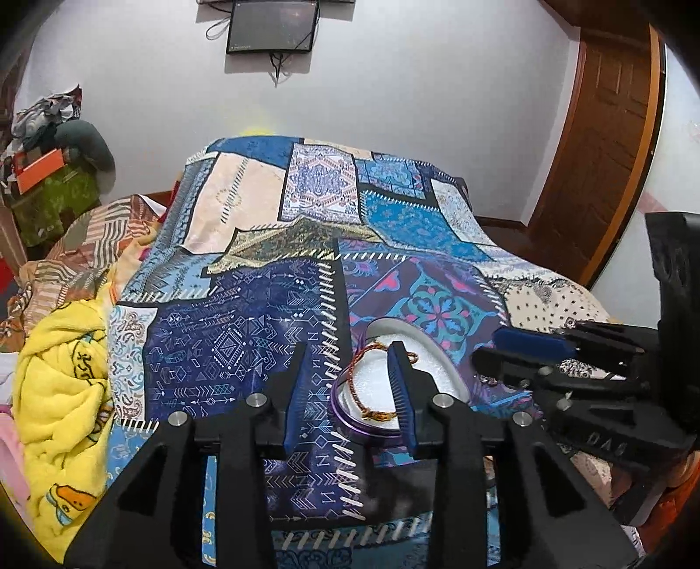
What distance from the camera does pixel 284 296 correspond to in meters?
0.248

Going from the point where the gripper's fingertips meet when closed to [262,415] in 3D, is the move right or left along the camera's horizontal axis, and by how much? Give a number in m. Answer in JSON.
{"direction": "left", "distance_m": 0.027}

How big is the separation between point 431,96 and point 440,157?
1.325 feet

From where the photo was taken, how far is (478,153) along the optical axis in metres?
1.503

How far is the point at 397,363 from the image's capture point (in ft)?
0.342

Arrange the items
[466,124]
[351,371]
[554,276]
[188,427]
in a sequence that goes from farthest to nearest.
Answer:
[466,124] > [554,276] > [351,371] > [188,427]

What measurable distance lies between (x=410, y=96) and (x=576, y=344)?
1.508 m

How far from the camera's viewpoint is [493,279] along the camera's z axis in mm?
339

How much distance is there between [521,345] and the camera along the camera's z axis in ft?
0.482

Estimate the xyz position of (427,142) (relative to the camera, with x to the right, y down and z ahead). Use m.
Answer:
(0.450, -0.826, 1.400)

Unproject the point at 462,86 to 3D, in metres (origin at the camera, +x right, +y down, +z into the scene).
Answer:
(0.653, -1.147, 1.167)

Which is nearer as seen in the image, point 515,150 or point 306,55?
point 306,55

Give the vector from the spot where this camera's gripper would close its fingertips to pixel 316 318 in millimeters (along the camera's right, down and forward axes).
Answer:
(-31, -2, 109)

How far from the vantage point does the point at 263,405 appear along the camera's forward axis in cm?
7.4

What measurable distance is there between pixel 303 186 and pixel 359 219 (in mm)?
155

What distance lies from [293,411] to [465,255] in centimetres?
49.0

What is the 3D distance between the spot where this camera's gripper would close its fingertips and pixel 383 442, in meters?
0.084

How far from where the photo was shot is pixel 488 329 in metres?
0.266

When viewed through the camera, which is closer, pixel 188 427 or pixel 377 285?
pixel 188 427

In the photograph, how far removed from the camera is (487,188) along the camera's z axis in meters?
1.717

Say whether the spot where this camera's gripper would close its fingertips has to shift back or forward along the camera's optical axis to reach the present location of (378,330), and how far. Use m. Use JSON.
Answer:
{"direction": "forward", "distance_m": 0.082}

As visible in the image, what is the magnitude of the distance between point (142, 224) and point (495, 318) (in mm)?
925

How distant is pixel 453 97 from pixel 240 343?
1.666 metres

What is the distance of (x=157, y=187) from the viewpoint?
45.42 inches

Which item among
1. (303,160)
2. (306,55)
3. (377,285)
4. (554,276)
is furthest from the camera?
(306,55)

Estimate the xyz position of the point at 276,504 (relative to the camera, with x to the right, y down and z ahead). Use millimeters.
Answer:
(-49, 144, 125)

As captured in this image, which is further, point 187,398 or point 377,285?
point 377,285
